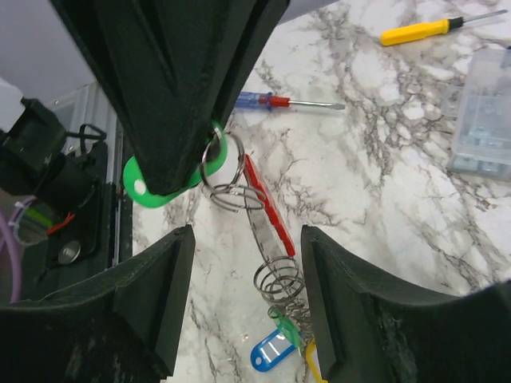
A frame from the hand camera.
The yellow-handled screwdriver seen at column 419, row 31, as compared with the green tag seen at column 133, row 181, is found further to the right in the image.
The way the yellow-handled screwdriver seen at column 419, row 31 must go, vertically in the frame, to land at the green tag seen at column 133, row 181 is down.
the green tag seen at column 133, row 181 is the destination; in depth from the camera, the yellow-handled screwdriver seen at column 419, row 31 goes closer
